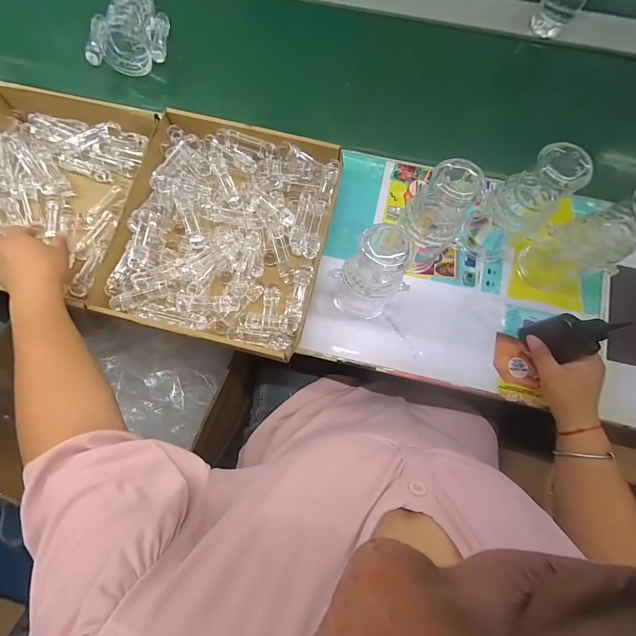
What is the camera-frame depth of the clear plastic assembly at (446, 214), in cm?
41.4
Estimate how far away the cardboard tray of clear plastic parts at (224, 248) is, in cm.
47.2
